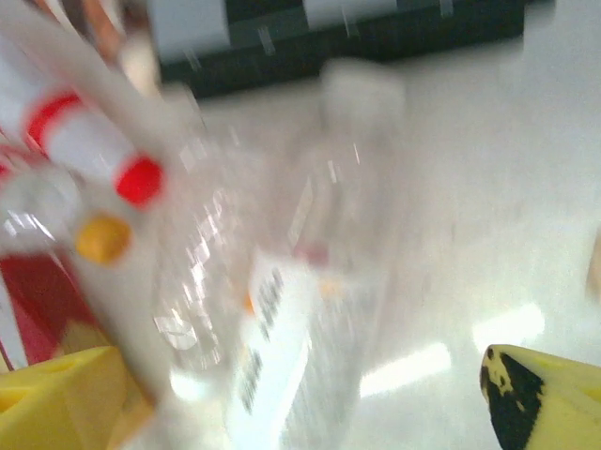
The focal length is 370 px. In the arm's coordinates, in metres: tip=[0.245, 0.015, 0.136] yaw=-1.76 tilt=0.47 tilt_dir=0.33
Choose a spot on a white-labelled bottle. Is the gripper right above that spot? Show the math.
White-labelled bottle: pixel (47, 117)
Spot straight below the gripper: (336, 304)
Gap right in the image ≈ -0.167 m
Gap up in the image ≈ 0.091 m
Image right, in the arm's axes = (cos(yaw), sin(yaw)) = (cos(-1.76), sin(-1.76)) = (-0.188, -0.982)
Image up, in the arm's axes = (-sin(yaw), cos(yaw)) = (0.982, -0.188)
Move = gap right · image right + gap up · image up = -0.167 · (-0.188, -0.982) + 0.091 · (0.982, -0.188) = (0.121, 0.147) m
Target = tip + move = (0.245, 0.015) + (0.121, 0.147) = (0.366, 0.162) m
Length of the move = √(0.121² + 0.147²) = 0.190 m
Lined up (within 0.02 m)? 0.190 ≥ 0.02, so no
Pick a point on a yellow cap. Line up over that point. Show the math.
Yellow cap: pixel (103, 238)
Spot straight below the gripper: (336, 304)
Gap right in the image ≈ -0.137 m
Gap up in the image ≈ 0.023 m
Image right, in the arm's axes = (cos(yaw), sin(yaw)) = (cos(-1.76), sin(-1.76)) = (-0.188, -0.982)
Image up, in the arm's axes = (-sin(yaw), cos(yaw)) = (0.982, -0.188)
Move = gap right · image right + gap up · image up = -0.137 · (-0.188, -0.982) + 0.023 · (0.982, -0.188) = (0.048, 0.130) m
Target = tip + move = (0.245, 0.015) + (0.048, 0.130) = (0.293, 0.145) m
Length of the move = √(0.048² + 0.130²) = 0.139 m
Lined up before the move (within 0.02 m)? 0.139 ≥ 0.02, so no
